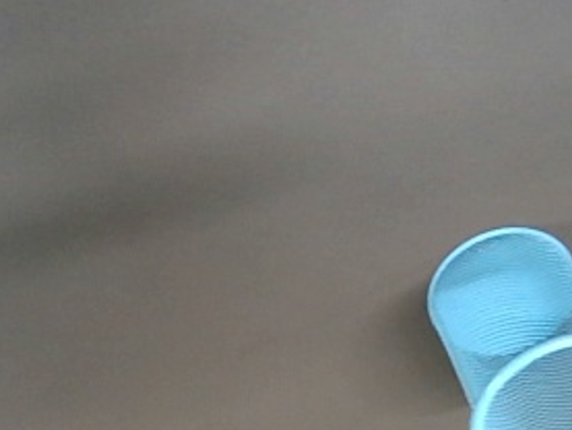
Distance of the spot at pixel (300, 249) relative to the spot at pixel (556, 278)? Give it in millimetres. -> Roughly 127 millimetres in a straight line.
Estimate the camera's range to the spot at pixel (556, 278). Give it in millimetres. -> 391 millimetres from the camera.
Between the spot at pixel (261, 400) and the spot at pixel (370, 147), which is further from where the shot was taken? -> The spot at pixel (261, 400), by depth.
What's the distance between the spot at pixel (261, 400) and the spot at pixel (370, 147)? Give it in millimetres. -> About 165 millimetres, straight-line.
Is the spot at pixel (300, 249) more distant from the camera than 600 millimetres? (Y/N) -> N.
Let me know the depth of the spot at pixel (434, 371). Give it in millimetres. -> Roughly 463 millimetres.
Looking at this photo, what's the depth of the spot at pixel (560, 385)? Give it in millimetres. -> 419 millimetres from the camera.
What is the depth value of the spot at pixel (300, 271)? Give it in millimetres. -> It's roughly 424 millimetres from the lens.
